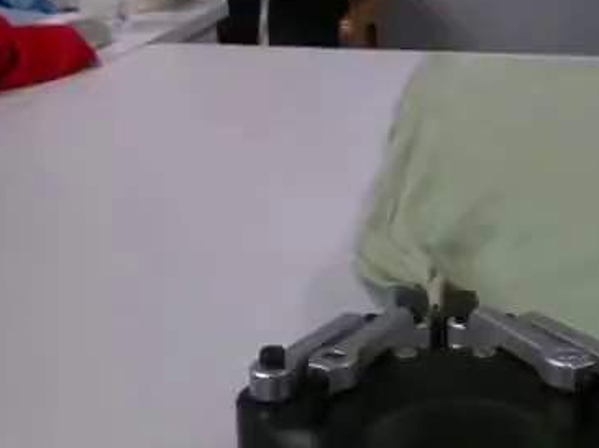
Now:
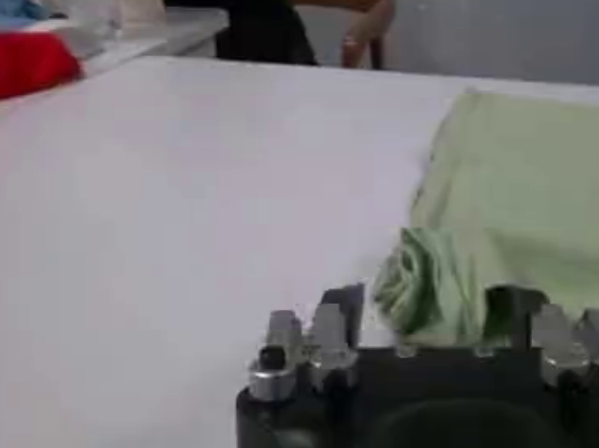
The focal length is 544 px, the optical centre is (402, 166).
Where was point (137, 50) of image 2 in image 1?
[145, 38]
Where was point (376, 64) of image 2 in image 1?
[373, 48]
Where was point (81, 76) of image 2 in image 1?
[97, 64]
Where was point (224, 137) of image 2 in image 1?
[229, 112]
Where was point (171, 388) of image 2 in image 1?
[196, 304]
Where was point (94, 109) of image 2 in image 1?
[111, 92]
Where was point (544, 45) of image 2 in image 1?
[538, 24]
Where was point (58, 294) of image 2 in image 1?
[96, 240]
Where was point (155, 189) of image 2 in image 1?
[171, 157]
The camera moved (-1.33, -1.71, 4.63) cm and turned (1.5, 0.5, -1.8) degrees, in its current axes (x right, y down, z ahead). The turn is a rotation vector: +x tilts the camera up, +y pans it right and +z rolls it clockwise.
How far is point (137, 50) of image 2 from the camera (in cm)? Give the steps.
Match in image 1: (145, 38)
Lens distortion: small
With the camera's turn undone = (145, 38) rotated by (-1.5, -0.5, 1.8) degrees = (145, 44)
Parallax in x = 145 - 137 = 8 px, too small to triangulate
Estimated depth ≈ 65.6 cm
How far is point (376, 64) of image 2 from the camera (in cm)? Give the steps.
Match in image 1: (373, 48)
Lens distortion: small
With the camera's turn undone = (373, 48) rotated by (-1.5, -0.5, 1.8) degrees = (372, 62)
Parallax in x = 372 - 376 = -4 px, too small to triangulate
Estimated depth ≈ 129.5 cm
